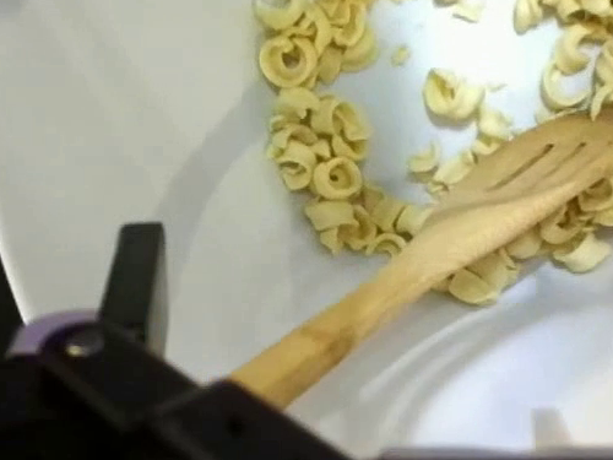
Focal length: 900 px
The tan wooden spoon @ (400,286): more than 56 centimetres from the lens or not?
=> no
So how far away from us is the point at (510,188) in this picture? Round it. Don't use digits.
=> thirty-two centimetres
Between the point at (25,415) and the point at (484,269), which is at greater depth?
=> the point at (484,269)
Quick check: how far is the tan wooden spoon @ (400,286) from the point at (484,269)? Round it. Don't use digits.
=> nine centimetres
